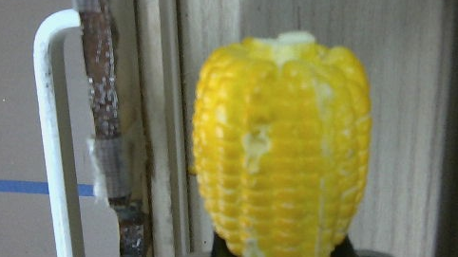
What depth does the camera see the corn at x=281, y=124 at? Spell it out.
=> eleven centimetres
